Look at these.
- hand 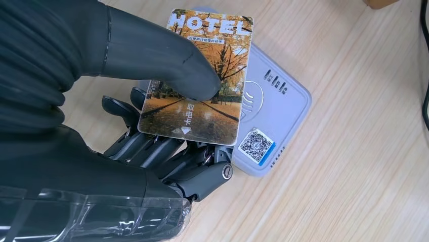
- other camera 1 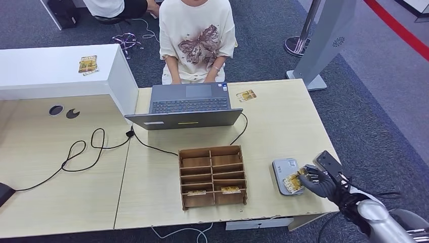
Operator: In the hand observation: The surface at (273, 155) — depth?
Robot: Roughly 0.193 m from the viewpoint.
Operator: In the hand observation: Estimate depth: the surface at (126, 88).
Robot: 0.198 m from the camera.
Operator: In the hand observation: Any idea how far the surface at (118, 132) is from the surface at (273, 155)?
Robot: Straight line: 0.141 m.
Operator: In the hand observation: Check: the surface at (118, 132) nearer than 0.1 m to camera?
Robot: no
